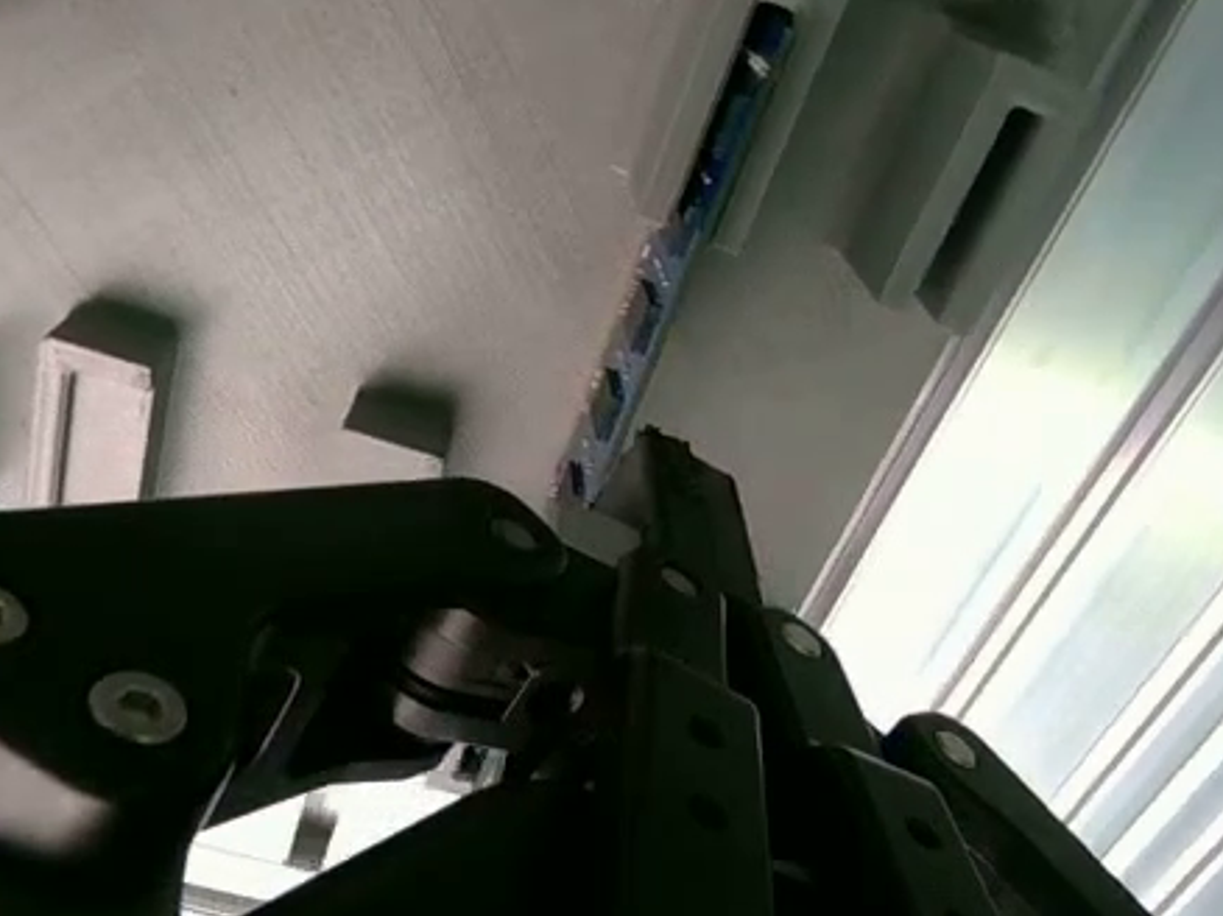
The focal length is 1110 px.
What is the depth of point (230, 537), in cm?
9.6
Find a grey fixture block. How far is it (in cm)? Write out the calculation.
Pixel: (107, 361)
Edges: (37, 399), (162, 410)
Span in the image = sqrt((162 - 37)^2 + (410 - 399)^2) = 125 px
Physical span ≈ 1.9 cm
Distance = focal length * physical span / span in the image = 1110 * 1.9 / 125 = 16.9 cm
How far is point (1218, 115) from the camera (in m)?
0.169
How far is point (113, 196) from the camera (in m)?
0.168
